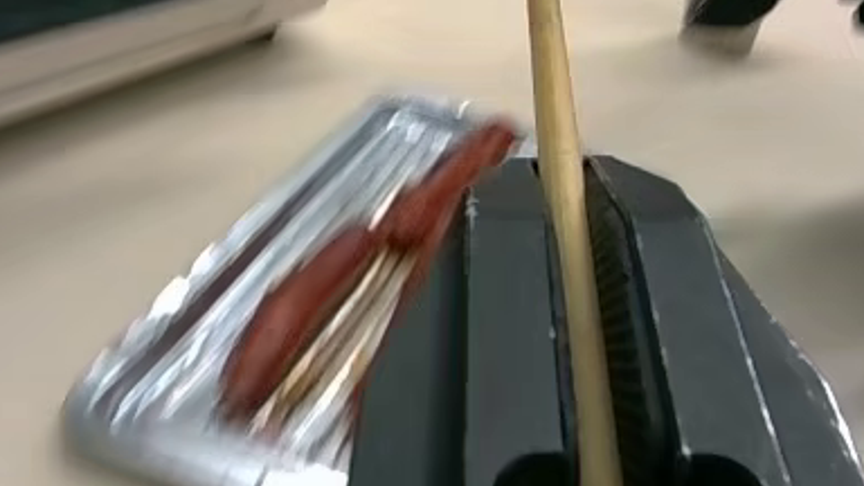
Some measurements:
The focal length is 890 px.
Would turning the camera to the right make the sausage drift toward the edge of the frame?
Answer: Yes.
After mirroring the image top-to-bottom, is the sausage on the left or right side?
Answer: Left.
